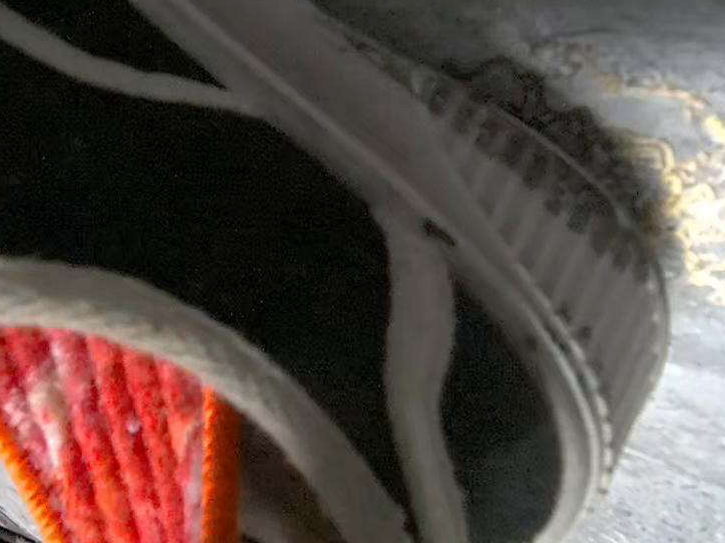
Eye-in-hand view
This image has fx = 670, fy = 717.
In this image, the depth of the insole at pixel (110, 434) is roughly 0.117m.
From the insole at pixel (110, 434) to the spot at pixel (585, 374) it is 0.080m.
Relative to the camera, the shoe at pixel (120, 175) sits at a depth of 0.083m.
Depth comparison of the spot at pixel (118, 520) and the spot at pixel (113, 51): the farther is the spot at pixel (118, 520).
